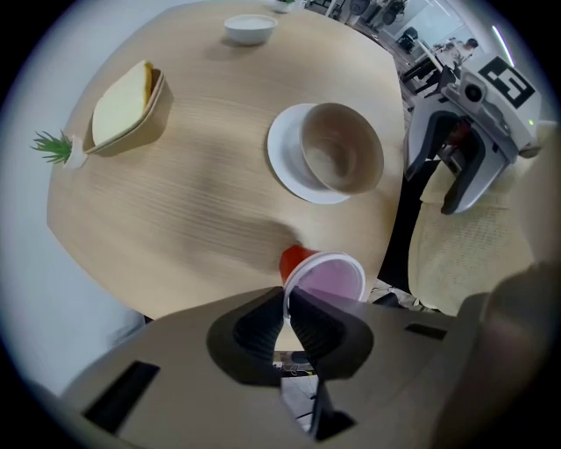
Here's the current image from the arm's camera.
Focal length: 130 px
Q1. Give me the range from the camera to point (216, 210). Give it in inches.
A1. Point (216, 210) sits 6 inches from the camera.

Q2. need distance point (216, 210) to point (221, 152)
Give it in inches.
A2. Point (216, 210) and point (221, 152) are 3 inches apart.

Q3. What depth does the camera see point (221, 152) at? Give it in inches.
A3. The camera depth at point (221, 152) is 6 inches.

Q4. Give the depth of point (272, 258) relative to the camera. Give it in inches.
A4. The picture puts point (272, 258) at a depth of 7 inches.

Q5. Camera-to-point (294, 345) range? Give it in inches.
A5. Measured from the camera, point (294, 345) is 8 inches away.

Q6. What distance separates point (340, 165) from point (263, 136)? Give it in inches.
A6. Measured in 3D, the distance from point (340, 165) to point (263, 136) is 5 inches.

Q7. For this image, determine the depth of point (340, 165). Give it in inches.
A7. The z-distance from the camera to point (340, 165) is 7 inches.

